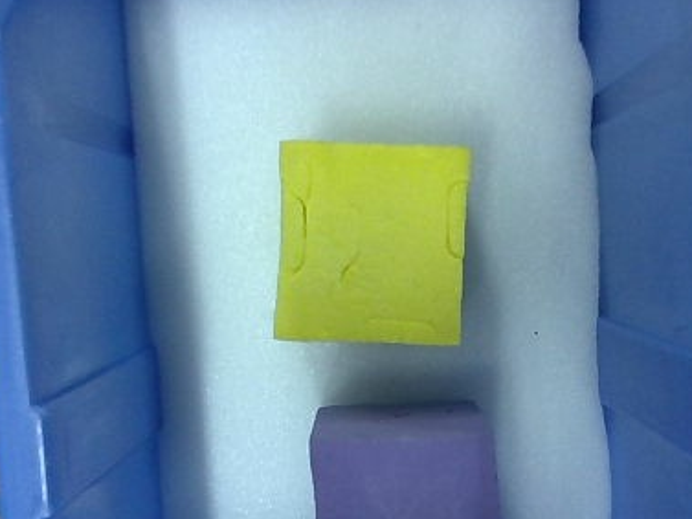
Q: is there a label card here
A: no
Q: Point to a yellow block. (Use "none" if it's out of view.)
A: (369, 241)
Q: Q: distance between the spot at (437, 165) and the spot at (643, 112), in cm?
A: 6.7cm
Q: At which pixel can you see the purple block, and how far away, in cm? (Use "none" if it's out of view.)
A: (404, 512), 27.5cm
